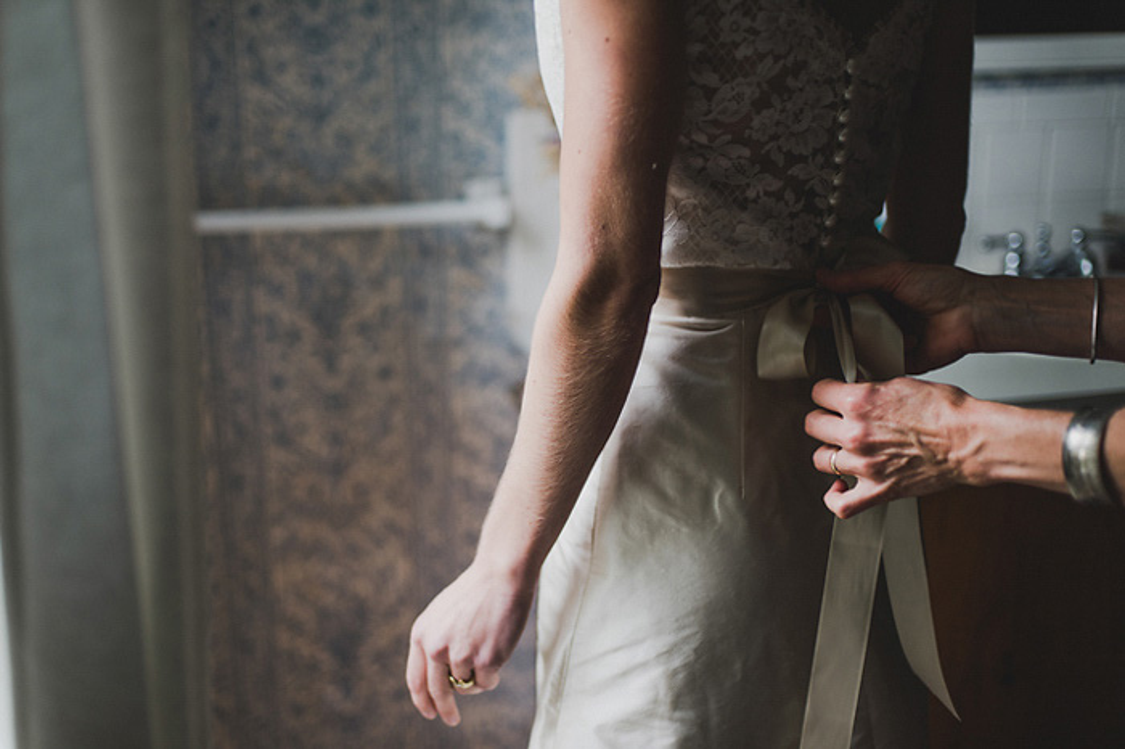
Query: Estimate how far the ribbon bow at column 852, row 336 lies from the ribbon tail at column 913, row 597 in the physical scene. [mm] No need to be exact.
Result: ~220 millimeters
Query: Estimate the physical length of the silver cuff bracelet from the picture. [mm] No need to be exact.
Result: ~67 millimeters
